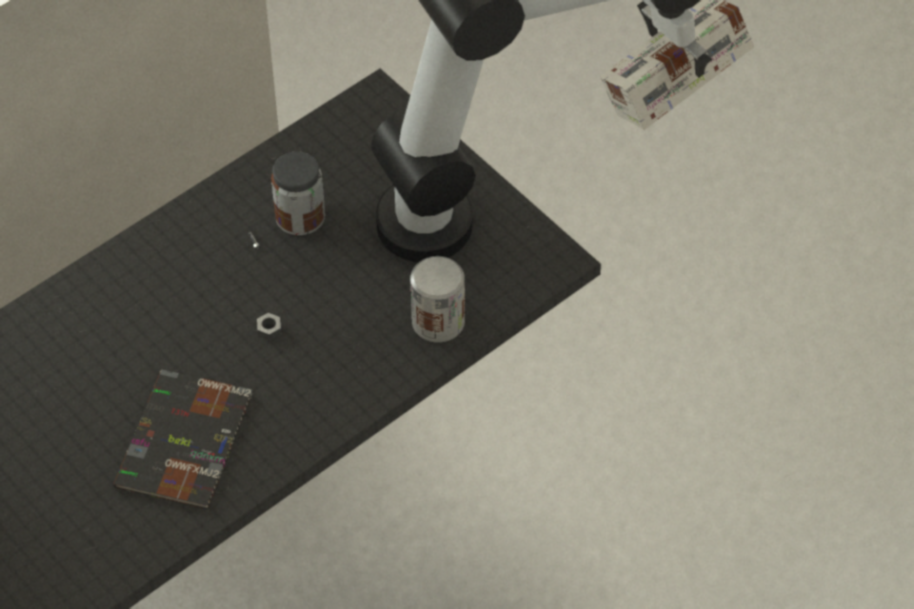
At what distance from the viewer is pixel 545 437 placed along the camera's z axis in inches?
162.94

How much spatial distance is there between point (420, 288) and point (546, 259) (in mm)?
249

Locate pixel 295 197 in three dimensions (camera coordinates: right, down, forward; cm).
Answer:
(-22.9, -15.2, 341.7)

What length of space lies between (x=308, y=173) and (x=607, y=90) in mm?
454

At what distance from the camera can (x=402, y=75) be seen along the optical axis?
463.4cm

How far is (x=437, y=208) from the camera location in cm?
338.3

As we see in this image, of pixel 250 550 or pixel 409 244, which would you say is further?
pixel 250 550

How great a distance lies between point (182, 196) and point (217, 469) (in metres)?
0.489

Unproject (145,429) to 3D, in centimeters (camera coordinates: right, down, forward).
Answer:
(-42.6, 17.1, 328.4)

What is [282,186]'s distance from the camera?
3410mm

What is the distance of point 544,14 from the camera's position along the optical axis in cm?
320.4

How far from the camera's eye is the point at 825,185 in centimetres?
446.8

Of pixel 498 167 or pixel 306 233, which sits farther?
pixel 498 167

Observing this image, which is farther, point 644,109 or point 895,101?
point 895,101

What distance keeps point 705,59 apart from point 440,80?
0.421 meters

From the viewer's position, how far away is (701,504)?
4.056m

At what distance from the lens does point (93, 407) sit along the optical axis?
3317 mm
